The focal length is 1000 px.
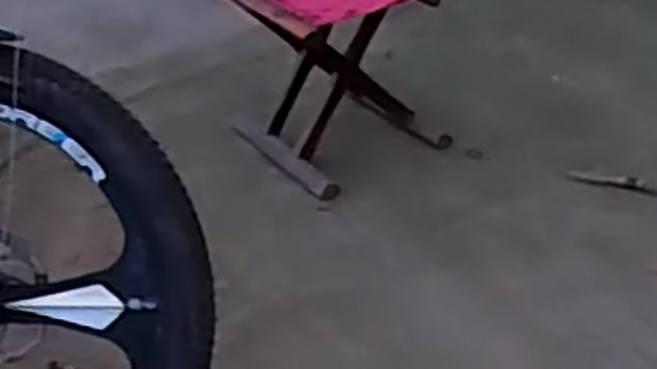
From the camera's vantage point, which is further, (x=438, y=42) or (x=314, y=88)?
(x=438, y=42)

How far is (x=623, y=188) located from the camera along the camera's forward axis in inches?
57.84

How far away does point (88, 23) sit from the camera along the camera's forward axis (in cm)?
223.1

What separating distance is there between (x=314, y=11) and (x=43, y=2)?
108.3 cm

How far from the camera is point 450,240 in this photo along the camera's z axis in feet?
4.476

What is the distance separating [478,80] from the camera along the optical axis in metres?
1.844

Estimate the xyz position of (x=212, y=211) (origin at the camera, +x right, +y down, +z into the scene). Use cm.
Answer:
(-17.7, 4.1, 153.9)

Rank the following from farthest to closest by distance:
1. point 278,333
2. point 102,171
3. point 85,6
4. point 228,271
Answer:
point 85,6
point 228,271
point 278,333
point 102,171

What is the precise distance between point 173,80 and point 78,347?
636 millimetres

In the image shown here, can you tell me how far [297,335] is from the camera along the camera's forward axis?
131.0 centimetres

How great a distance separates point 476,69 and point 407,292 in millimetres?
647

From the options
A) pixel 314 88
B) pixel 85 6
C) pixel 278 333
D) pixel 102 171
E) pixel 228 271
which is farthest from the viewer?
pixel 85 6

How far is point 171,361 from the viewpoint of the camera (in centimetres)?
99.2

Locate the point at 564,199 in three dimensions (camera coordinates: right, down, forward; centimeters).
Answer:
(35.2, 2.2, 147.5)

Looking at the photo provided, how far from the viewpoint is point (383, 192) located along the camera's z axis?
62.09 inches

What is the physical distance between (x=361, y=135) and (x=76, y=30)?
83.8cm

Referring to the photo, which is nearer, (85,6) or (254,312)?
(254,312)

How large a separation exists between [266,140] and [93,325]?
678 mm

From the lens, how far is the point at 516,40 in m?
1.851

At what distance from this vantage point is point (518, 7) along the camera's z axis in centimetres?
200.5

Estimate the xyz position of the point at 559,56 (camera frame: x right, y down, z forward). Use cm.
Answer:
(42.6, -23.7, 182.5)

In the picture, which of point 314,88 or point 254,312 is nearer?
point 254,312

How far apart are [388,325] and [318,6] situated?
482 mm
